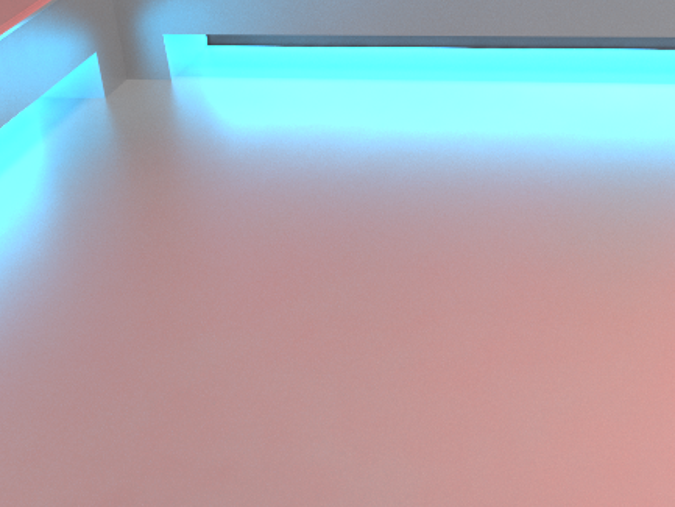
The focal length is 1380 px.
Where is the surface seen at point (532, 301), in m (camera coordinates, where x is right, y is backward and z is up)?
(0.27, -1.92, -0.07)

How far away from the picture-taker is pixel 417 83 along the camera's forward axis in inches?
105

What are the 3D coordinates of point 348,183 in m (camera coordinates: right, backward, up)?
(0.02, -2.31, 0.12)

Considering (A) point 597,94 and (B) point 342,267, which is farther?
(A) point 597,94

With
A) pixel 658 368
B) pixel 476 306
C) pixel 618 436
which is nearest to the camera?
pixel 618 436

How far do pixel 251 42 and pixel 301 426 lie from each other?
140 centimetres

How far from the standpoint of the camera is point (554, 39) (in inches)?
108

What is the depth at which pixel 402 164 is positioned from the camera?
235 centimetres

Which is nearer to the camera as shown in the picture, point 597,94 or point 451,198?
point 451,198

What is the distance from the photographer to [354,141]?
8.07 ft

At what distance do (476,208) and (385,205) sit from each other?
0.15 meters

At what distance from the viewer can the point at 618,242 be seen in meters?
2.03

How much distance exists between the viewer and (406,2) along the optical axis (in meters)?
2.58

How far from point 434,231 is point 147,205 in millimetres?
510

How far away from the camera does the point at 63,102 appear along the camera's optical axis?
2.79 metres

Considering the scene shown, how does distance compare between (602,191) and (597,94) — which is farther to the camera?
(597,94)

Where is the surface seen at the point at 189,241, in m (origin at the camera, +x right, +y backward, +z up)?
(-0.23, -2.20, 0.02)

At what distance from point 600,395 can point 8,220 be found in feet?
3.61

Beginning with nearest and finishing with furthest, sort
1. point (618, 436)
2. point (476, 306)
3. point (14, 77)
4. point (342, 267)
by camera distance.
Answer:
1. point (618, 436)
2. point (476, 306)
3. point (342, 267)
4. point (14, 77)

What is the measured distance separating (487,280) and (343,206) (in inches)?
13.6

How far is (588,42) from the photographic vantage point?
8.92 ft

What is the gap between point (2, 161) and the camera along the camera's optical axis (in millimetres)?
2563

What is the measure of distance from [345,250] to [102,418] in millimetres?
488
